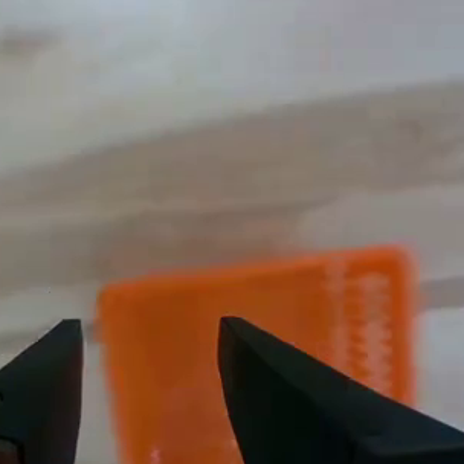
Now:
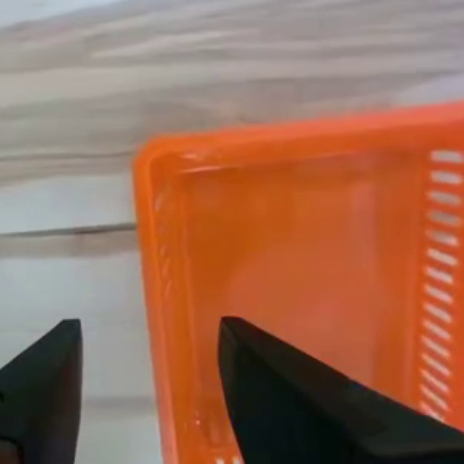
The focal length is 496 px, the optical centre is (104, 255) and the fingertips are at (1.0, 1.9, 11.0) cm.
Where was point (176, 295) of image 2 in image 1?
[133, 387]
